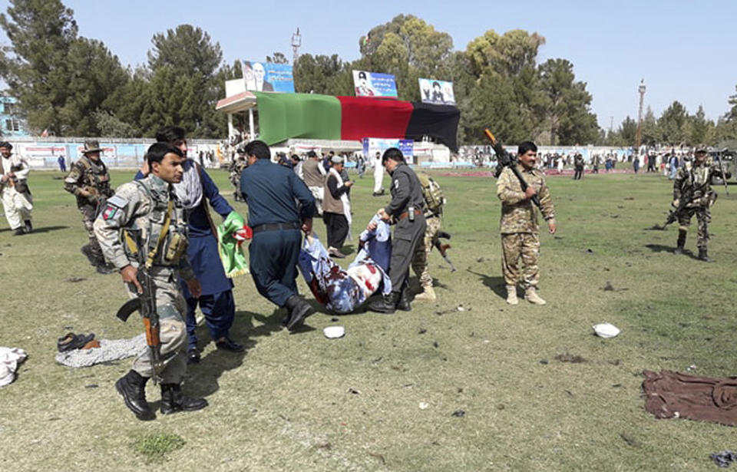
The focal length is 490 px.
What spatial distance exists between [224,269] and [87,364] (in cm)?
149

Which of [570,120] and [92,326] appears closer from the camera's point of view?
[92,326]

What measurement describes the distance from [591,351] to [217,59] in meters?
80.1

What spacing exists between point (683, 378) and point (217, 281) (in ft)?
13.6

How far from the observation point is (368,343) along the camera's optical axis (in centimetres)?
517

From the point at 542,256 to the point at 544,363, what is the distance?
4939 mm

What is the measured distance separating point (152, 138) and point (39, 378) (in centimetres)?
5237

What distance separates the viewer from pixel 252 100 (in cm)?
4838

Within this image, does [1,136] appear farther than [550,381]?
Yes

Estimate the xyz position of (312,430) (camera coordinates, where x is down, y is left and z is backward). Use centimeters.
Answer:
(139, 40, -353)

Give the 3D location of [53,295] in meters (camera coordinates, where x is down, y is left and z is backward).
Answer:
(0.81, 4.28, -6.70)

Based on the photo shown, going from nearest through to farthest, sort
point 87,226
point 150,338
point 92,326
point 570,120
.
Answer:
point 150,338
point 92,326
point 87,226
point 570,120

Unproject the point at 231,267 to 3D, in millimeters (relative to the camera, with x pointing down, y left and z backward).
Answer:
(305, 1328, -4777)

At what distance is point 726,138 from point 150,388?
290 ft

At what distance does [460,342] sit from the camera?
17.0 feet

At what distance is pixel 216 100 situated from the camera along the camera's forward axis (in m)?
67.9

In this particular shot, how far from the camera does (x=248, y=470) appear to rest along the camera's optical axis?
3.07 meters

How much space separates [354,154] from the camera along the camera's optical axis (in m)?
50.6

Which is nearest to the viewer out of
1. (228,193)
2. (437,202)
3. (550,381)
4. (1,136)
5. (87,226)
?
(550,381)

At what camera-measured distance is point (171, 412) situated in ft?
12.2

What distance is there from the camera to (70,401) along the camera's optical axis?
12.8ft

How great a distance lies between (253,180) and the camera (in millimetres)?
5016

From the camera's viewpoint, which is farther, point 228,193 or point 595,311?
point 228,193
